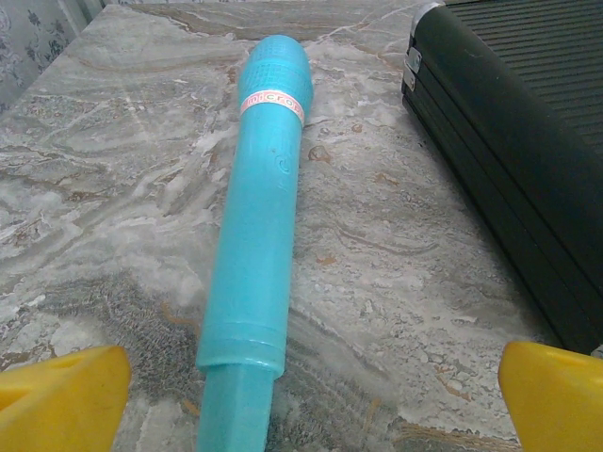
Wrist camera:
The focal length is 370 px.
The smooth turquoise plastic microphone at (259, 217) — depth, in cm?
The camera is 15.7 centimetres from the smooth turquoise plastic microphone at (259, 217).

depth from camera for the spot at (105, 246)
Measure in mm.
It's roughly 191 millimetres from the lens.

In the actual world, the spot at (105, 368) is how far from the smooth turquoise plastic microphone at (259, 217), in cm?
8.6 centimetres or so.

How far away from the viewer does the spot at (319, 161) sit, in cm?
Maybe 22.0 centimetres.

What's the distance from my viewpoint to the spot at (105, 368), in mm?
I'd estimate 85 millimetres.

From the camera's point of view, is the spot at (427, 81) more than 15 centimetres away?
yep

